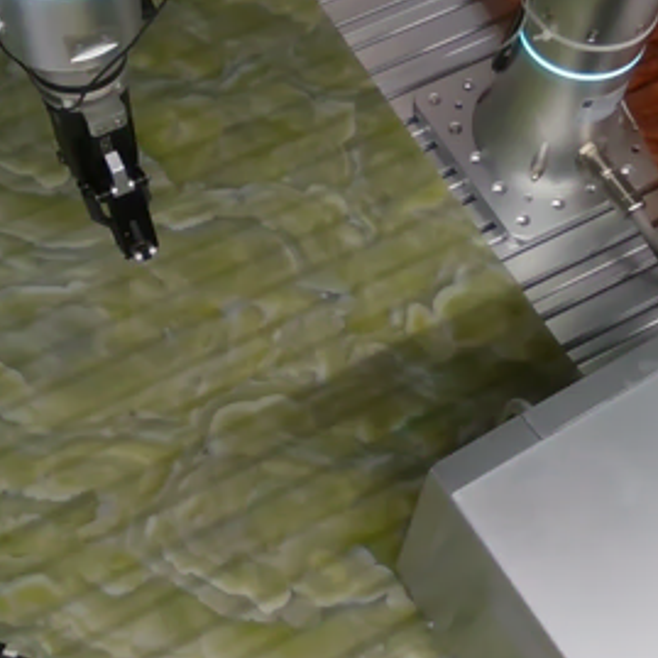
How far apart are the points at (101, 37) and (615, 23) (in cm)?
51.2
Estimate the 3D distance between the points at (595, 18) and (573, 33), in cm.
2.9
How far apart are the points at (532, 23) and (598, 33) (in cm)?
7.3
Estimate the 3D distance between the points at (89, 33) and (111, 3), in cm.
2.4
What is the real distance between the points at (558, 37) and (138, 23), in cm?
46.6
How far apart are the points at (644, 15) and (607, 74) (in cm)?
7.3
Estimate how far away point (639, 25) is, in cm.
102.9
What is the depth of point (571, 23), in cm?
102.9
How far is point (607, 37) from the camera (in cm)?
103.2
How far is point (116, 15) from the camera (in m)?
0.717
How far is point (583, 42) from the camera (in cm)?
104.2
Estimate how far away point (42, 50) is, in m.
0.720
